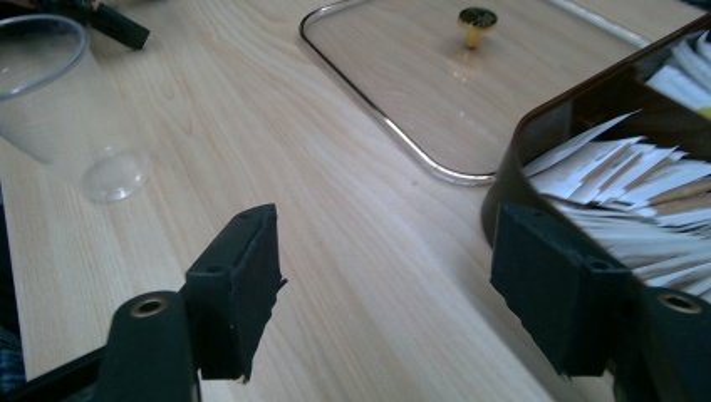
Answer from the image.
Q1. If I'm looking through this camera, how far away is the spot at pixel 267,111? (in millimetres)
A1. 285

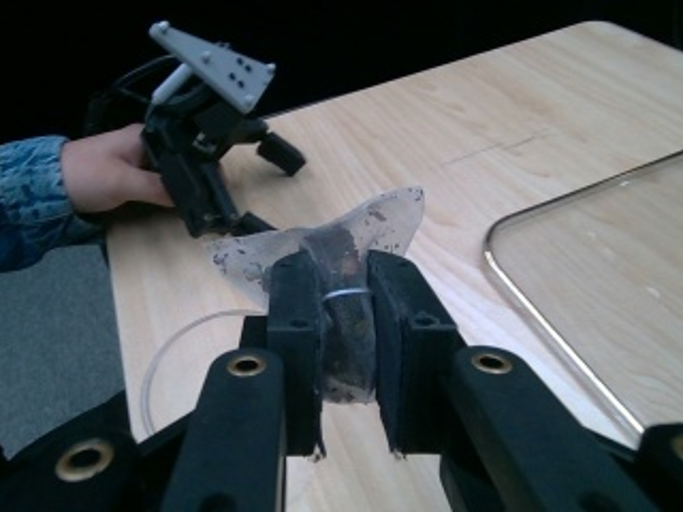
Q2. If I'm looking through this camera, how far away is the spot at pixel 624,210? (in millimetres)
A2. 361

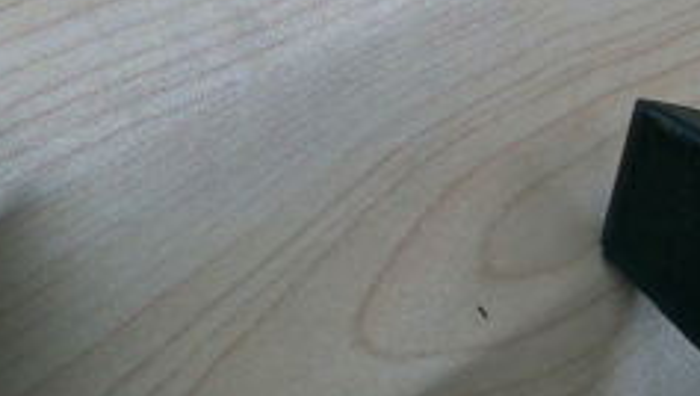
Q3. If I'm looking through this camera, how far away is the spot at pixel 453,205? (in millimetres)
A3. 104

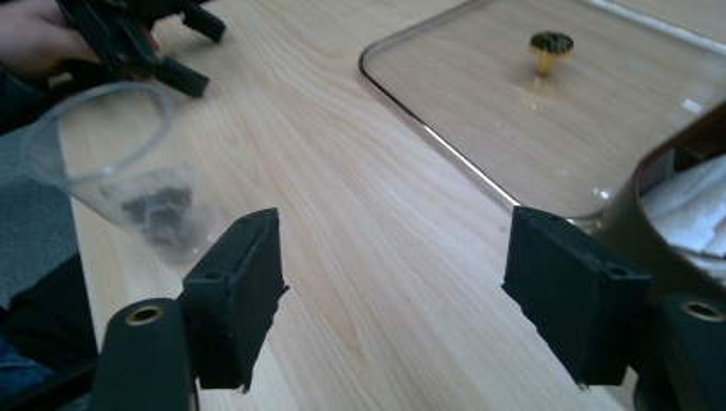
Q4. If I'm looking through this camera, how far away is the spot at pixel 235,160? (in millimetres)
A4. 287

